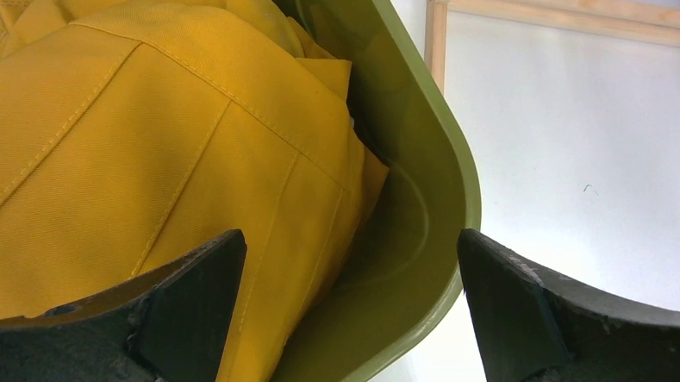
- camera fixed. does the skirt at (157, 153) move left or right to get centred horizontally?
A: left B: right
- B
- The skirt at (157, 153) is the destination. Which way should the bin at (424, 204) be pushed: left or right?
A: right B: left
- B
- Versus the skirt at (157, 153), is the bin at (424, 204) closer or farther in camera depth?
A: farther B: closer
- A
